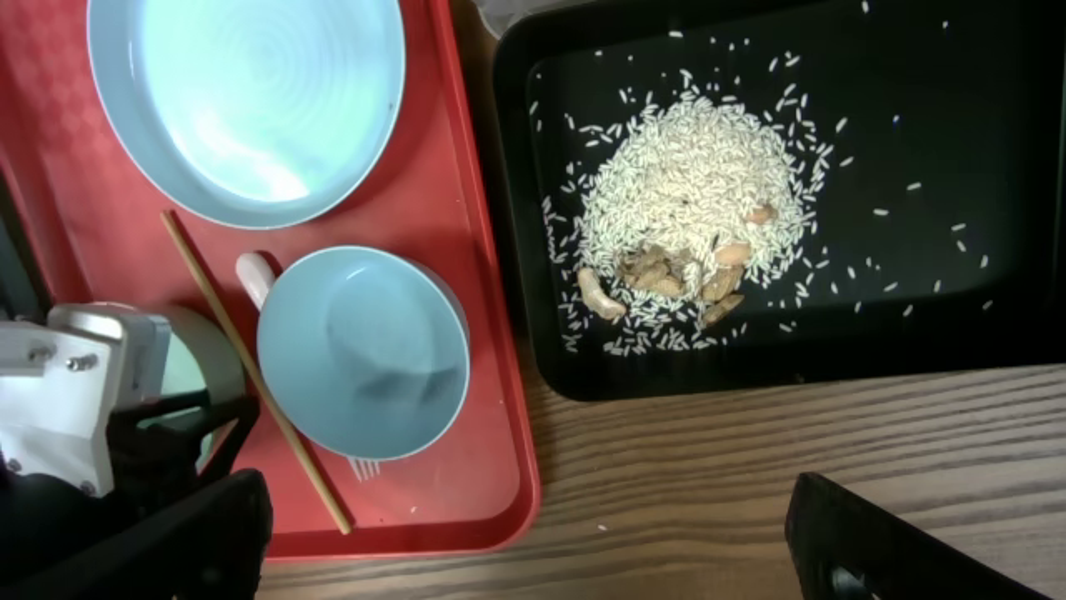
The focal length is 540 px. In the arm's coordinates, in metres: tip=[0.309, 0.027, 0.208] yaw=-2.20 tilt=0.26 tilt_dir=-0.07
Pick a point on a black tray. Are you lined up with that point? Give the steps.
Black tray: at (933, 100)
Going straight down, the gripper lands at: (581, 283)
Gap right in the image ≈ 0.164 m
Gap up in the image ≈ 0.094 m
Image right, in the arm's axes = (cos(yaw), sin(yaw)) = (cos(-2.20), sin(-2.20)) = (-0.589, -0.808)
Image up, in the arm's axes = (-sin(yaw), cos(yaw)) = (0.808, -0.589)
Move = gap right × image right + gap up × image up = 0.164 × (-0.589, -0.808) + 0.094 × (0.808, -0.589) = (-0.021, -0.188) m
Target = tip + move = (0.309, 0.027) + (-0.021, -0.188) = (0.288, -0.161) m
Distance to move = √((-0.021)² + (-0.188)²) = 0.189 m
Lined up (within 0.02 m)? 0.189 ≥ 0.02, so no
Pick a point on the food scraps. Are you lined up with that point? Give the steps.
Food scraps: at (692, 210)
Going straight down, the gripper lands at: (581, 283)
Gap right in the image ≈ 0.054 m
Gap up in the image ≈ 0.041 m
Image right, in the arm's axes = (cos(yaw), sin(yaw)) = (cos(-2.20), sin(-2.20)) = (-0.589, -0.808)
Image up, in the arm's axes = (-sin(yaw), cos(yaw)) = (0.808, -0.589)
Move = gap right × image right + gap up × image up = 0.054 × (-0.589, -0.808) + 0.041 × (0.808, -0.589) = (0.001, -0.068) m
Target = tip + move = (0.309, 0.027) + (0.001, -0.068) = (0.310, -0.041) m
Distance to move = √(0.001² + (-0.068)²) = 0.068 m
Lined up (within 0.02 m)? 0.068 ≥ 0.02, so no
